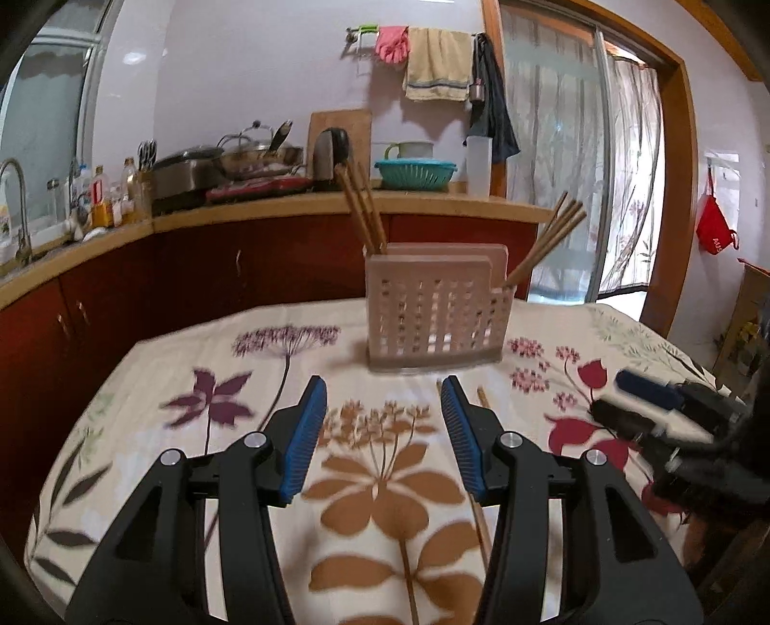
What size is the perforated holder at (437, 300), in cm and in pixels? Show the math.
Real span: about 15.7 cm
Edge pixels: (440, 243), (440, 368)
Span in pixels = 368 - 243 = 125 px
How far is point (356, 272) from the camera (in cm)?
72.5
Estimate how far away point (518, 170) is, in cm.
126.9
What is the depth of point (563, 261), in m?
1.405
